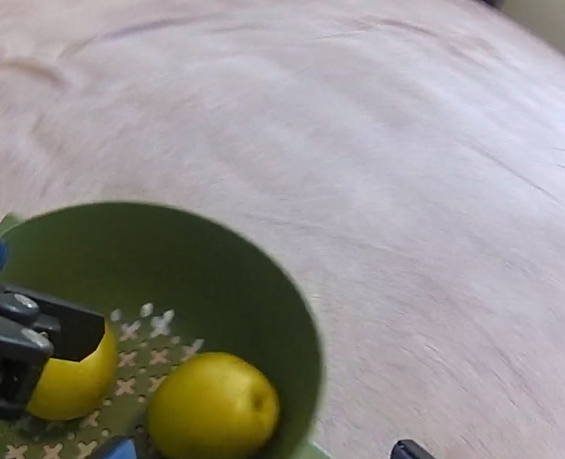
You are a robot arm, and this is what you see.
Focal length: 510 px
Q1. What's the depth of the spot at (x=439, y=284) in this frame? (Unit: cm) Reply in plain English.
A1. The scene depth at the spot at (x=439, y=284) is 42.8 centimeters.

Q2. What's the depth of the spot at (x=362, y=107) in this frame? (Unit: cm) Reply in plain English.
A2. The scene depth at the spot at (x=362, y=107) is 63.3 centimeters.

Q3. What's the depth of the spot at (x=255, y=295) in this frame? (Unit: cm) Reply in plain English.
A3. The scene depth at the spot at (x=255, y=295) is 29.1 centimeters.

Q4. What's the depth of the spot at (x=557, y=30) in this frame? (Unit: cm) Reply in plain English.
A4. The scene depth at the spot at (x=557, y=30) is 190.2 centimeters.

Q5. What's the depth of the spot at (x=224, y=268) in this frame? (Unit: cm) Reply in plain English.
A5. The scene depth at the spot at (x=224, y=268) is 29.9 centimeters.

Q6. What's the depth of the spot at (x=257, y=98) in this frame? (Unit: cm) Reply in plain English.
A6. The scene depth at the spot at (x=257, y=98) is 57.9 centimeters.

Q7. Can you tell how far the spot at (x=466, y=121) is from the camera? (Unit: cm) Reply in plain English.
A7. The spot at (x=466, y=121) lies at roughly 70.2 centimeters from the camera.

